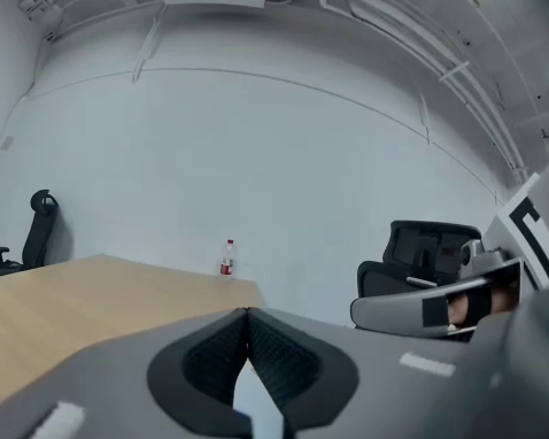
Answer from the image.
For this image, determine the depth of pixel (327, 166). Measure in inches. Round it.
45 in
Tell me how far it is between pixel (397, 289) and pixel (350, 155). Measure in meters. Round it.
0.97 m
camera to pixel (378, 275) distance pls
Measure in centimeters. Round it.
58 cm
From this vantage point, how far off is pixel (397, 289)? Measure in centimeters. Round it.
50 cm
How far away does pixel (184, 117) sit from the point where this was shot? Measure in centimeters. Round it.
92 cm
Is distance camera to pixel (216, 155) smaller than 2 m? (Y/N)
Y
